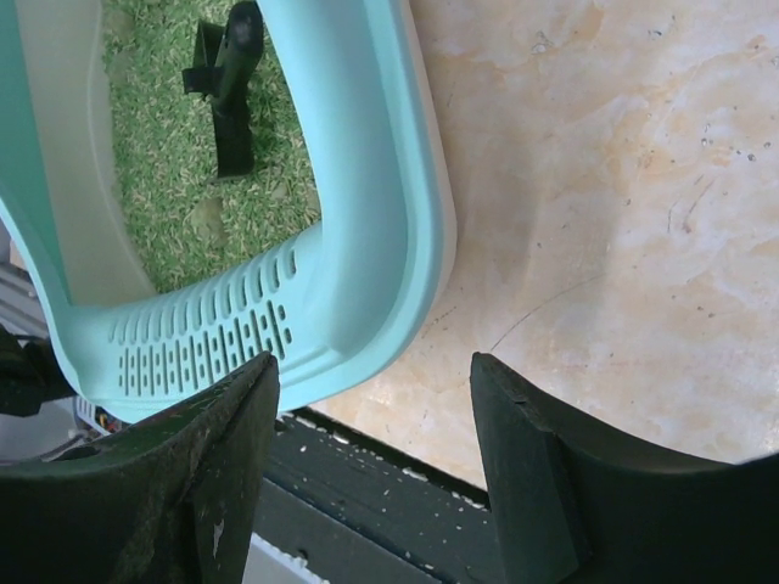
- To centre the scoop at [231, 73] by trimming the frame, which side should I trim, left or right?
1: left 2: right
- 2
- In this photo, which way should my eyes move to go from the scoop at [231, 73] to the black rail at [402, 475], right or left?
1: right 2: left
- 1
